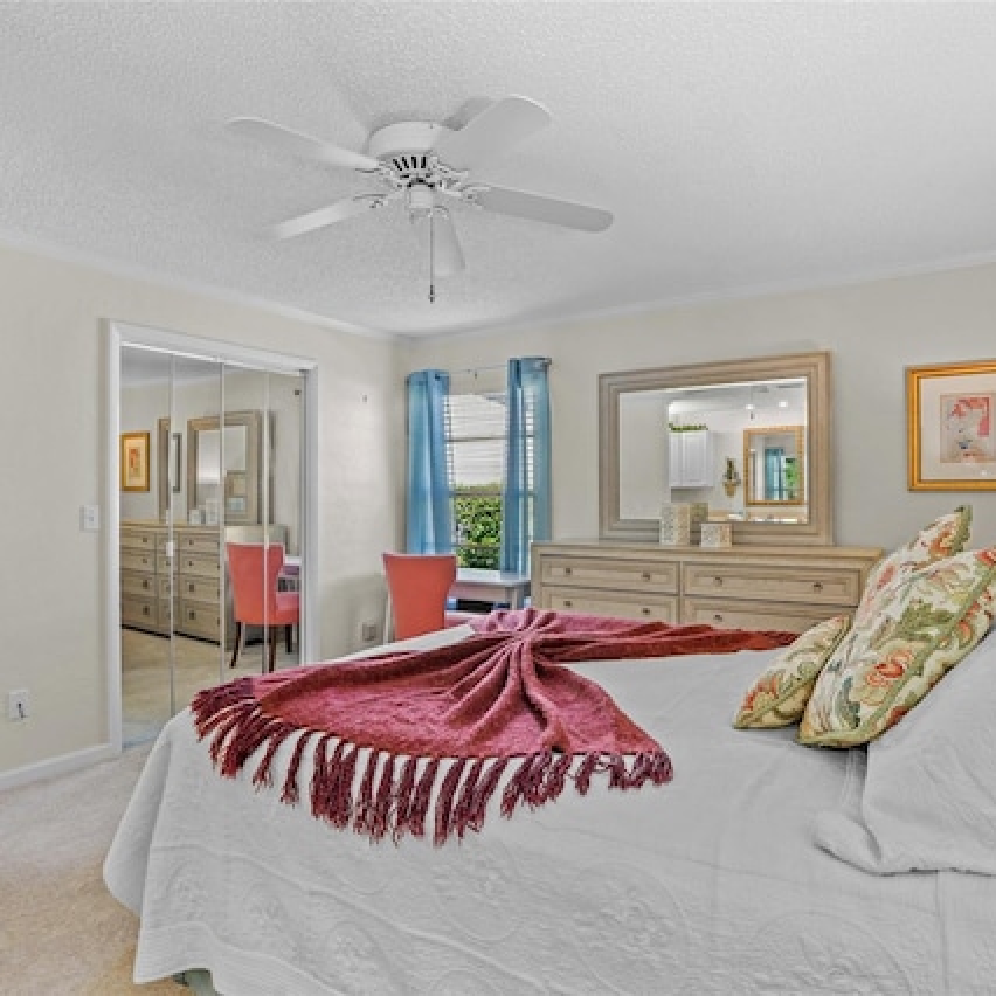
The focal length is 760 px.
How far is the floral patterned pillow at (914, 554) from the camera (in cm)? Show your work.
Endpoints: (860, 595), (972, 518)
Real span ≈ 34.8 cm
Apparent span = sqrt((972 - 860)^2 + (595 - 518)^2) = 136 px
Distance = focal length * real span / apparent span = 760 * 34.8 / 136 = 194.5 cm
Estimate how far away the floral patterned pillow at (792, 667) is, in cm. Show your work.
Endpoints: (734, 726), (849, 617)
Real span ≈ 35.1 cm
Apparent span = sqrt((849 - 734)^2 + (726 - 617)^2) = 158 px
Distance = focal length * real span / apparent span = 760 * 35.1 / 158 = 168.8 cm
